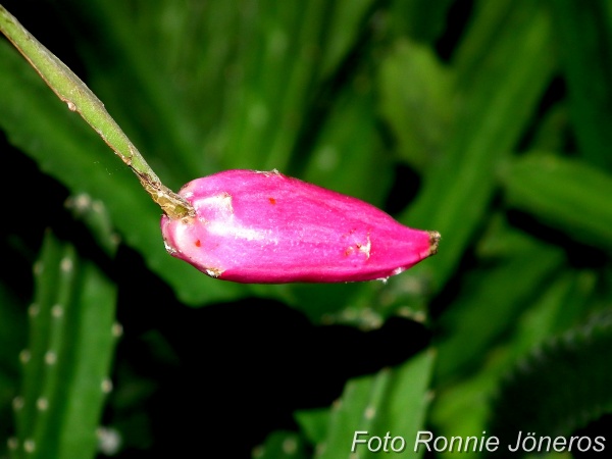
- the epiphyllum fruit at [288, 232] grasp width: 1.8 cm
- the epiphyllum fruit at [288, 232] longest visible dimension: 4.9 cm
